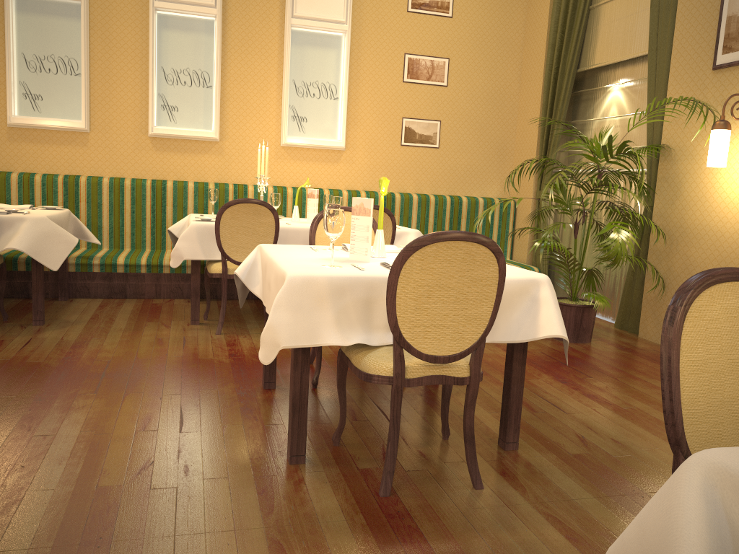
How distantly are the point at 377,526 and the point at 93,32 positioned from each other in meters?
5.51

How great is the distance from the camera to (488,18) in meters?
6.85

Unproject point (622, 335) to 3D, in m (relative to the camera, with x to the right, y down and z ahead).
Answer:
(2.05, 0.47, 5.18)

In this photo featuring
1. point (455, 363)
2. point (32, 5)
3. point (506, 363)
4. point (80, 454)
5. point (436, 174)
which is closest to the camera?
point (455, 363)

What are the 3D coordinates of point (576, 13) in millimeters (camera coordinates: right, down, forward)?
(1987, -2527, 6130)

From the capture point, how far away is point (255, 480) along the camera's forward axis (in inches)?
91.6

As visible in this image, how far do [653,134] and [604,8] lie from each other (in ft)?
5.05

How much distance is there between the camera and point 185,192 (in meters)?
6.12

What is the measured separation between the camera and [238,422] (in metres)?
2.87

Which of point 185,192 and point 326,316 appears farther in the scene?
point 185,192

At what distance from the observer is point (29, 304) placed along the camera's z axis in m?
5.09

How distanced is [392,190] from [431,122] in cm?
84

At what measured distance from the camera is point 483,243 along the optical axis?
7.08 ft

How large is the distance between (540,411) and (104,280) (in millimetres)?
3881

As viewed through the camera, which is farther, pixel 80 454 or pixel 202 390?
pixel 202 390

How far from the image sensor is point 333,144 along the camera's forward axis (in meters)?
6.55

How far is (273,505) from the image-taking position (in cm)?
216

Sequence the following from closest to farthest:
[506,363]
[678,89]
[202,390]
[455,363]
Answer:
[455,363]
[506,363]
[202,390]
[678,89]

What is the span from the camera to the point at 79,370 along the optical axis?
348 centimetres

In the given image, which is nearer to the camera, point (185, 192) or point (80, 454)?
point (80, 454)

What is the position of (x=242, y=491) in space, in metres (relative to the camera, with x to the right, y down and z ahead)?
(-0.45, 0.75, 2.24)

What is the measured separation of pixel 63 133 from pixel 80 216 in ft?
2.61

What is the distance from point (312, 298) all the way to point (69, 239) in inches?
112
